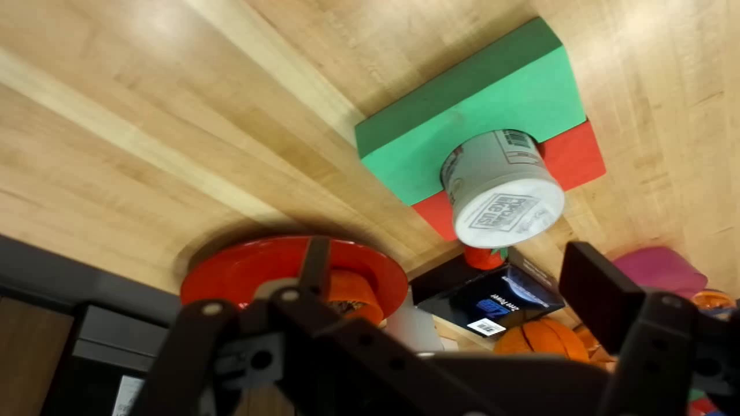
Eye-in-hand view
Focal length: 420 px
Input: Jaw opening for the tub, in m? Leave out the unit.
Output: 0.072
